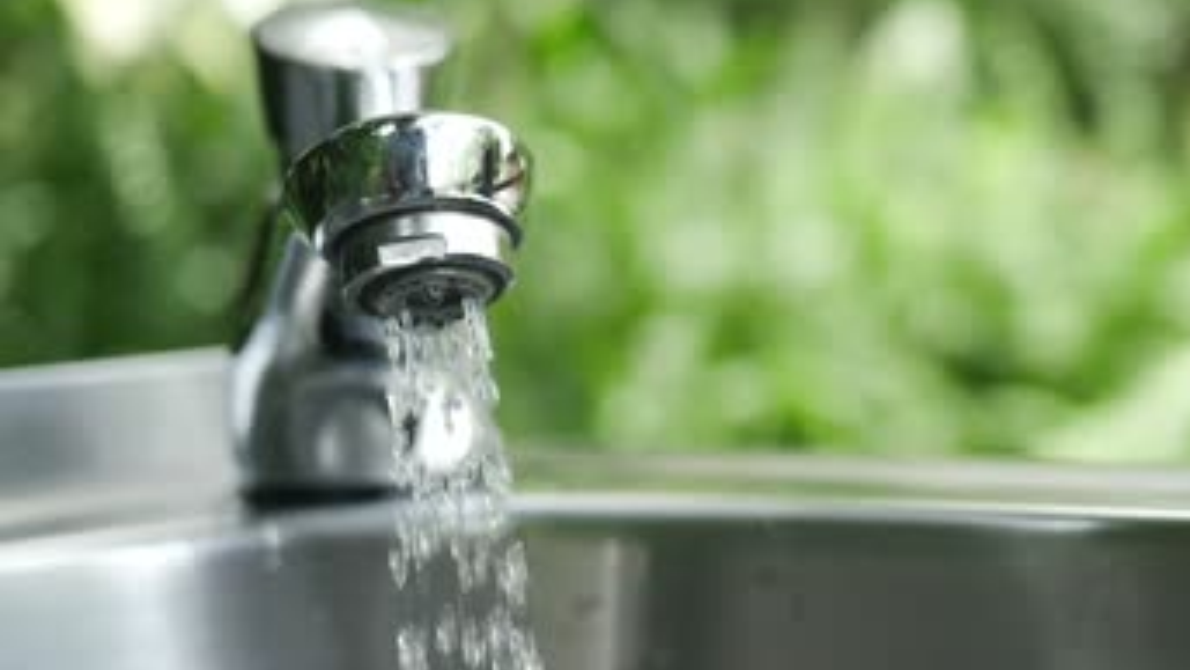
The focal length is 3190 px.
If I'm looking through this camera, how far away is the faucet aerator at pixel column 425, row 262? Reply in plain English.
It's 55.2 cm away.
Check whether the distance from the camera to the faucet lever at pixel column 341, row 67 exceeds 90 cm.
no
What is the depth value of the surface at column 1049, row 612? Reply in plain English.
Looks like 61.4 cm.
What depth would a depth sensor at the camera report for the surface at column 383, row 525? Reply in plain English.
64.6 cm, roughly.
